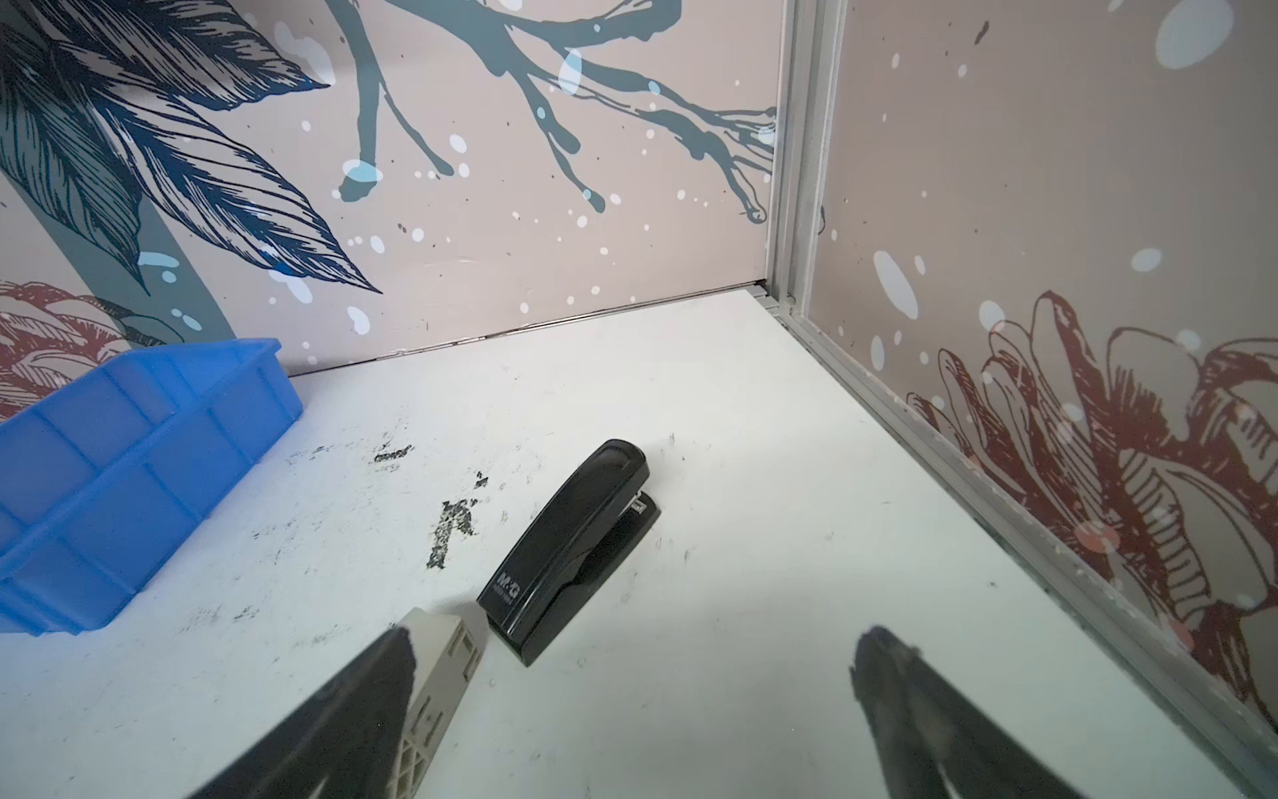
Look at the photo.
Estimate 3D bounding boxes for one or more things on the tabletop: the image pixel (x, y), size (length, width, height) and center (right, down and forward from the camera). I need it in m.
black stapler: [600, 513], [0.099, 0.026, 0.048], [-0.030, 0.068, 0.222] m

